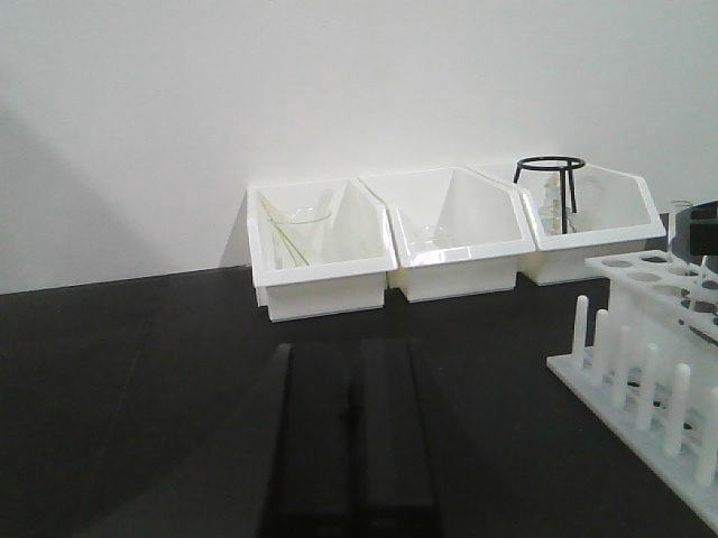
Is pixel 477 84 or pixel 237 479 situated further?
pixel 477 84

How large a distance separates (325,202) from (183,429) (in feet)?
1.37

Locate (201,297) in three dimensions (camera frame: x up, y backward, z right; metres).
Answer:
(-0.066, -0.698, -0.183)

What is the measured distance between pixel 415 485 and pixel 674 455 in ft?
1.21

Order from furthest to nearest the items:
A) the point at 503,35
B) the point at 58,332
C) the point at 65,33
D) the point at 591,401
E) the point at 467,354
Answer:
the point at 503,35
the point at 65,33
the point at 58,332
the point at 467,354
the point at 591,401

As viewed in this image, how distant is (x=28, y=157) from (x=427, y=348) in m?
0.56

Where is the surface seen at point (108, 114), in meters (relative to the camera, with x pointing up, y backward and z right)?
(0.169, -0.718, -0.308)

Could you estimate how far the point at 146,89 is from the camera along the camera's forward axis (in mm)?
717

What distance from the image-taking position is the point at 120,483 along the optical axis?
0.39 meters

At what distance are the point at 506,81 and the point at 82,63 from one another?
57.0 cm

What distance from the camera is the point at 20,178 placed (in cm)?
72.2

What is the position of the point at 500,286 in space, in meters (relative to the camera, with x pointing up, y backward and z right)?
(-0.048, -0.651, 0.182)

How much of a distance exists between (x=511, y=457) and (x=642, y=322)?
140 mm

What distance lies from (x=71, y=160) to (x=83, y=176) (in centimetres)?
2.4

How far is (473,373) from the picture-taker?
492 mm

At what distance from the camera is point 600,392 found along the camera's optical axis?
1.432 ft

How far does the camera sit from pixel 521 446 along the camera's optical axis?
0.40m

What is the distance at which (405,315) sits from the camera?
0.61m

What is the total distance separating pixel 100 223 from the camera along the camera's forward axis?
2.481 feet

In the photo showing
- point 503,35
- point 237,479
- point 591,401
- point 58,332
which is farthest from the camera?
point 503,35

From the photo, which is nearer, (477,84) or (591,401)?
(591,401)

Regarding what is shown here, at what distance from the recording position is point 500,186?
66.6 cm

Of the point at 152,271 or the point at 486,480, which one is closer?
the point at 486,480
